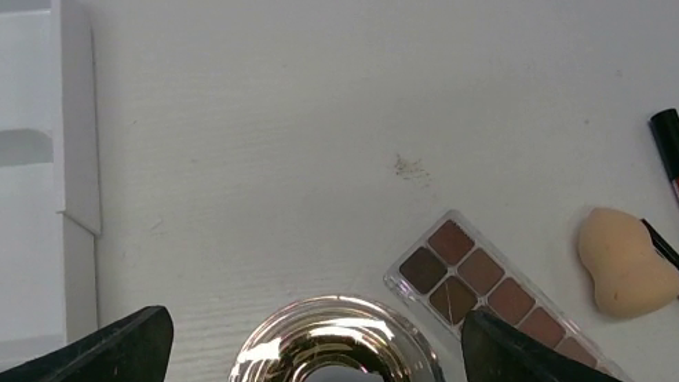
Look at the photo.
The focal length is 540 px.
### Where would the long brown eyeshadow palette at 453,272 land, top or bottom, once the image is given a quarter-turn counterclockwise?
Top.

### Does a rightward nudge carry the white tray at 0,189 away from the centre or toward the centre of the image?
Toward the centre.

